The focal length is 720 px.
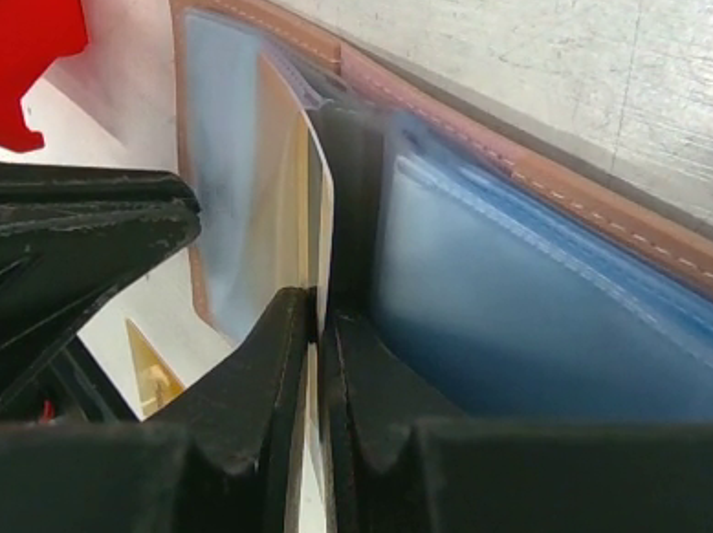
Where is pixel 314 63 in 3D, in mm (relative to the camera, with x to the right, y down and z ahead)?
(-8, -39, 134)

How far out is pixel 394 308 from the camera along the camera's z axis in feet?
0.403

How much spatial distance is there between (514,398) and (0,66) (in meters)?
0.180

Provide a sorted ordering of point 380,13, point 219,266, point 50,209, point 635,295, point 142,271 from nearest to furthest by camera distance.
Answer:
point 635,295 → point 380,13 → point 50,209 → point 142,271 → point 219,266

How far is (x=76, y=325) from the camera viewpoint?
0.174 meters

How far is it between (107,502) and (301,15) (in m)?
0.117

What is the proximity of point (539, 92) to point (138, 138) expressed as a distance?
0.155 metres

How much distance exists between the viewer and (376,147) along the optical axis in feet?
0.409

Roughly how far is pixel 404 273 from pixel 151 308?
0.181 metres

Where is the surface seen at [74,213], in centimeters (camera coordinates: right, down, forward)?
(-6.1, -1.1, 15.2)

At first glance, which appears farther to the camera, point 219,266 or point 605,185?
point 219,266

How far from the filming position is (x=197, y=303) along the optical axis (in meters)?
0.223

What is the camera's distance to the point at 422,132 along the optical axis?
11.7 centimetres

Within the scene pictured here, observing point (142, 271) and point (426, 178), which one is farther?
point (142, 271)

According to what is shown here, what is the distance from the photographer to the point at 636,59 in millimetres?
86

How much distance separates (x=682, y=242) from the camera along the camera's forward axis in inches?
3.47

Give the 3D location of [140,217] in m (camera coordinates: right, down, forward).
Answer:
(-0.049, -0.011, 0.160)

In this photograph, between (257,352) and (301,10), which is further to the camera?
(301,10)

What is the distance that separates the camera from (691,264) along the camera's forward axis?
0.088 meters

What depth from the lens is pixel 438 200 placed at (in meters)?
0.110

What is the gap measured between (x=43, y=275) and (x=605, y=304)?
12.2 cm

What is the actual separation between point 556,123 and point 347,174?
0.137ft

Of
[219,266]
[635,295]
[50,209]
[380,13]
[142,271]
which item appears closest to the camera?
[635,295]
